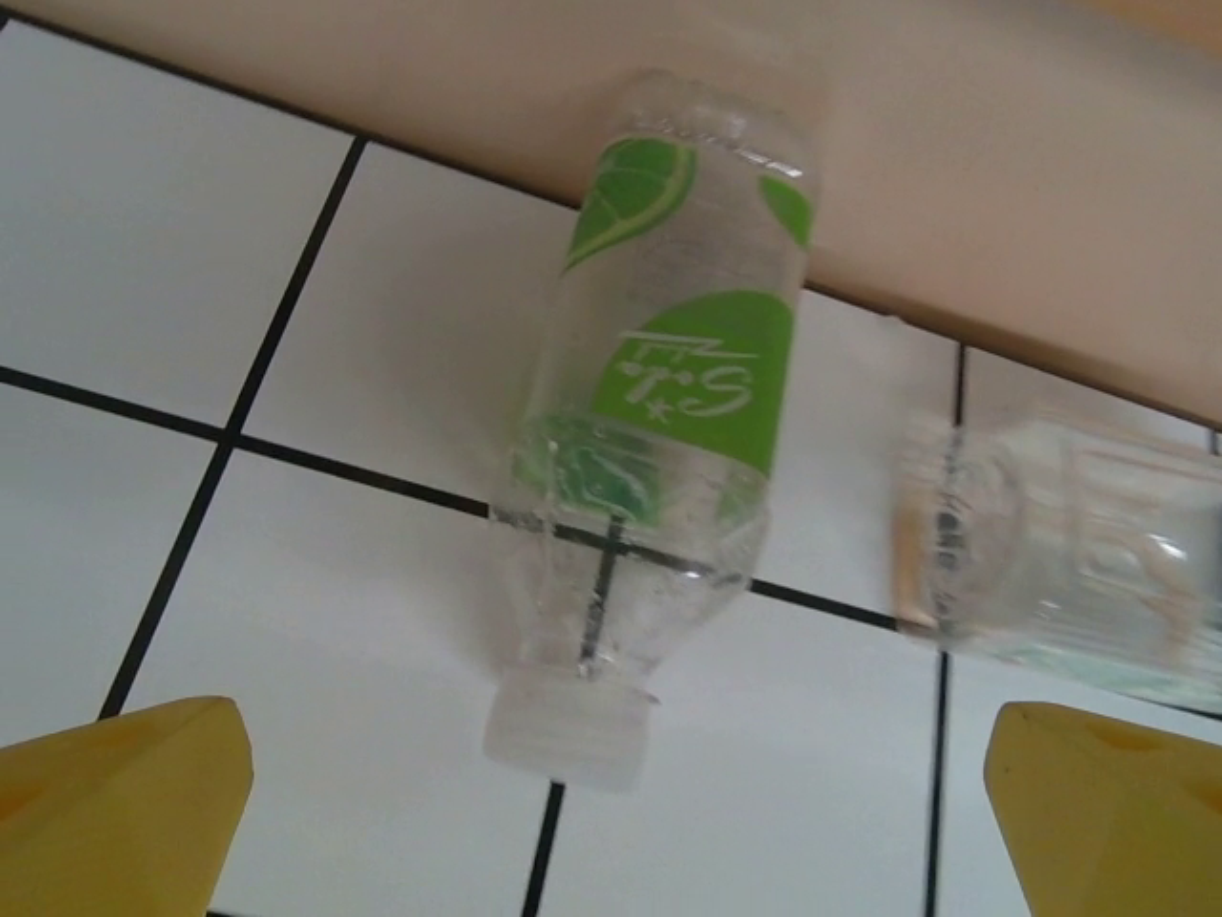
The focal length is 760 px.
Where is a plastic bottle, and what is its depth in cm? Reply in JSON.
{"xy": [631, 511], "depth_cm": 14.8}
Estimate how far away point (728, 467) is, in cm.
15.1
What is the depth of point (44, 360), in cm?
18.1
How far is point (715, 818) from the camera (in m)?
0.183
